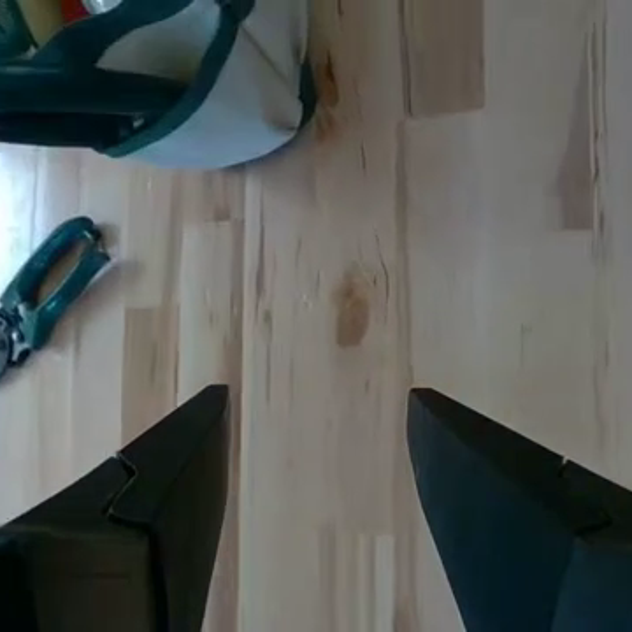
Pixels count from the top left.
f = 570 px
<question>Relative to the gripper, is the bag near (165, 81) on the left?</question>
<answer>yes</answer>
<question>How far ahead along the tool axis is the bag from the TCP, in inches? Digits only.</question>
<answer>5.9</answer>
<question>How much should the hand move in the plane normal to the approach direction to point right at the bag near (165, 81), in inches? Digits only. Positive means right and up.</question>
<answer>-2.0, 2.7</answer>
